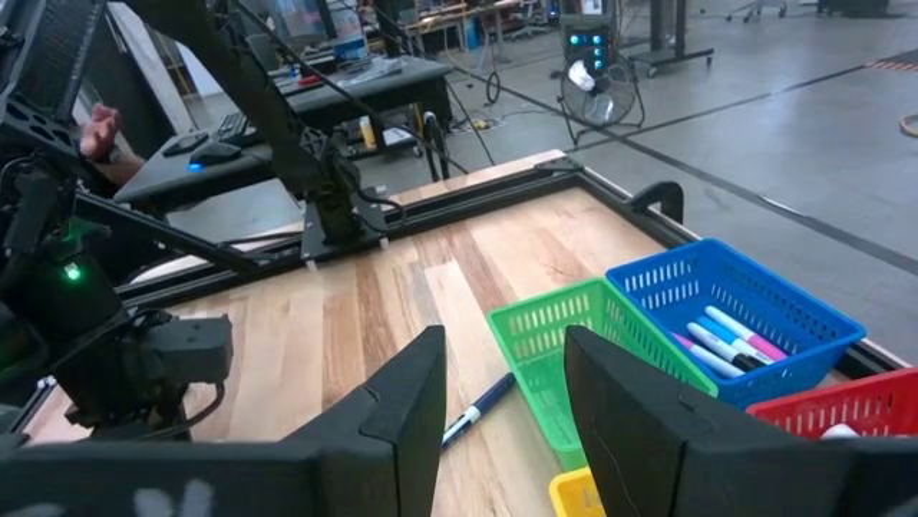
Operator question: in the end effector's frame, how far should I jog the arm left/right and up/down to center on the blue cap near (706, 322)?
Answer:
right: 8.1 in / down: 5.5 in
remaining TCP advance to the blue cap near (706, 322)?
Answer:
10.6 in
